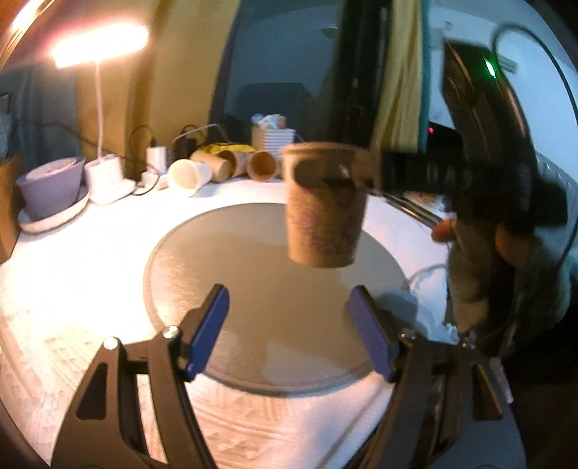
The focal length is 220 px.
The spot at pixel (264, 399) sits 11.9 centimeters from the camera.
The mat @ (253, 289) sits 20.9 centimeters from the camera.
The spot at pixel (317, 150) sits 12.4 centimeters from the camera.
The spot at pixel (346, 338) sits 17.0 centimeters from the camera.
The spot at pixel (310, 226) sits 14.1 centimeters from the camera.
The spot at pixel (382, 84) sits 91.4 centimeters from the camera.
